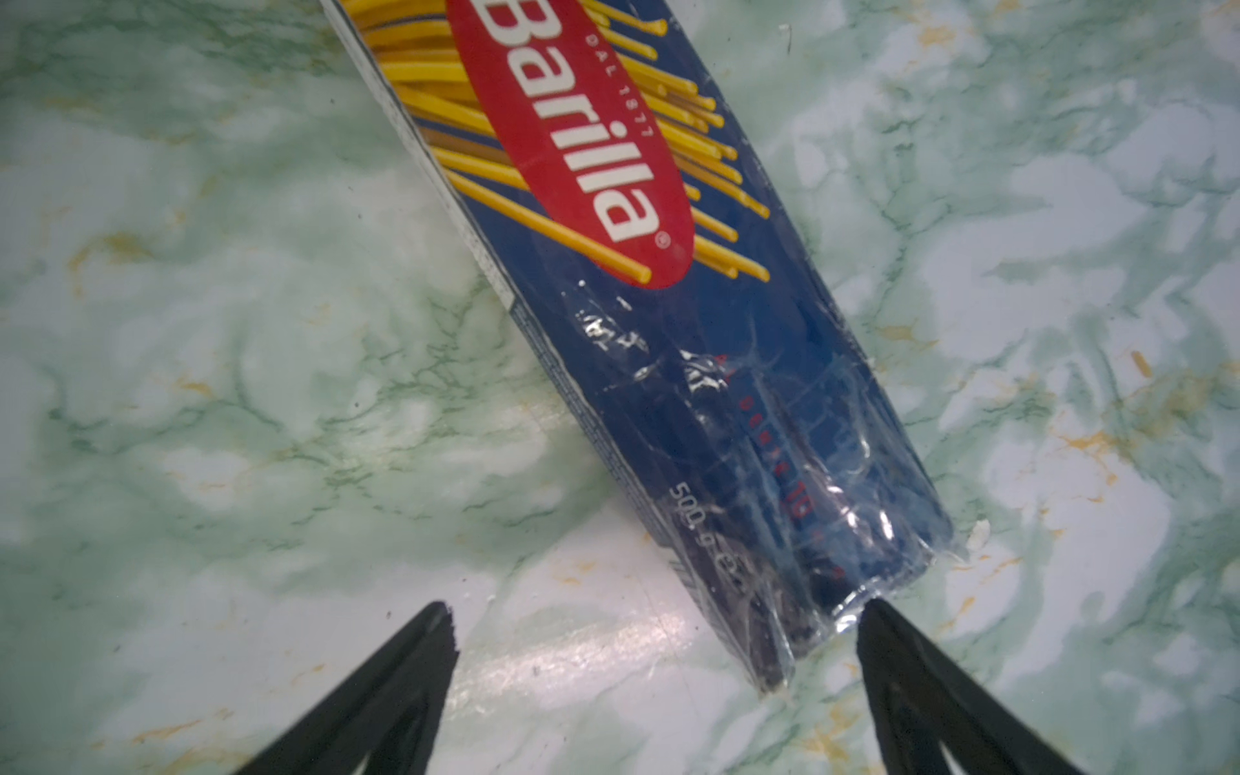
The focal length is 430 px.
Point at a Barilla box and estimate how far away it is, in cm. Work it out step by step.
Position in the image: (670, 337)
Endpoints: (534, 353), (780, 201)
Size in the image = sqrt((780 - 534)^2 + (353 - 201)^2) = 289 px
Actual size: about 6.9 cm
Depth = focal length * actual size / size in the image = 430 * 6.9 / 289 = 10.3 cm
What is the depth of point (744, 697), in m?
0.140
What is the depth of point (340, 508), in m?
0.128
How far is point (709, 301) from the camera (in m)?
0.095
